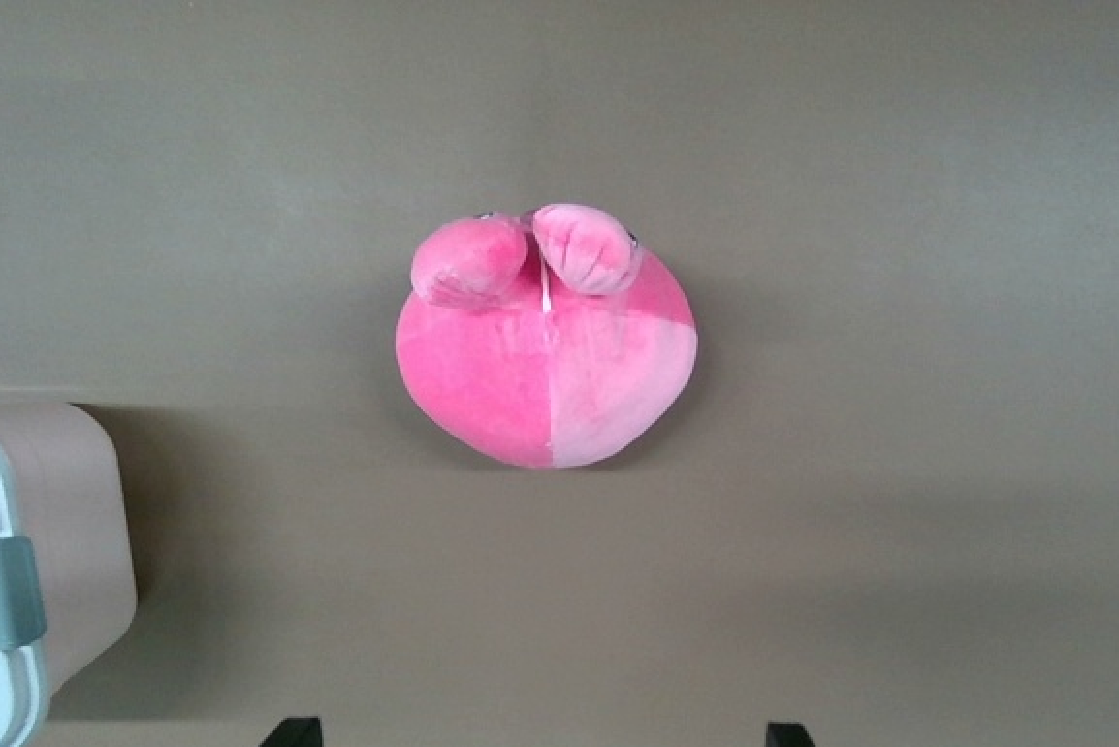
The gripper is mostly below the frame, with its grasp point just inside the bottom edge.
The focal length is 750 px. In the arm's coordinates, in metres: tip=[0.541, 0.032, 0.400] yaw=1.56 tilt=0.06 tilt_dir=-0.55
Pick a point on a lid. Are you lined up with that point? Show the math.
Lid: at (12, 693)
Going straight down, the gripper lands at: (600, 457)
Offset right in the image ≈ -0.344 m
Offset up in the image ≈ -0.116 m
Image right, in the arm's axes = (cos(yaw), sin(yaw)) = (cos(1.56), sin(1.56)) = (0.011, 1.000)
Image up, in the arm's axes = (-sin(yaw), cos(yaw)) = (-1.000, 0.011)
Move = offset right · image right + offset up · image up = -0.344 · (0.011, 1.000) + (-0.116) · (-1.000, 0.011) = (0.112, -0.345) m
Target = tip + move = (0.541, 0.032) + (0.112, -0.345) = (0.653, -0.313) m
Length of the move = √(0.112² + (-0.345)²) = 0.363 m
Lined up (within 0.02 m)? 0.363 ≥ 0.02, so no
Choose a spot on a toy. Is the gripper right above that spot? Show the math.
Toy: at (547, 330)
Going straight down, the gripper lands at: (600, 457)
Offset right in the image ≈ -0.023 m
Offset up in the image ≈ 0.091 m
Image right, in the arm's axes = (cos(yaw), sin(yaw)) = (cos(1.56), sin(1.56)) = (0.011, 1.000)
Image up, in the arm's axes = (-sin(yaw), cos(yaw)) = (-1.000, 0.011)
Move = offset right · image right + offset up · image up = -0.023 · (0.011, 1.000) + 0.091 · (-1.000, 0.011) = (-0.091, -0.022) m
Target = tip + move = (0.541, 0.032) + (-0.091, -0.022) = (0.450, 0.010) m
Length of the move = √((-0.091)² + (-0.022)²) = 0.094 m
Lined up (within 0.02 m)? 0.094 ≥ 0.02, so no
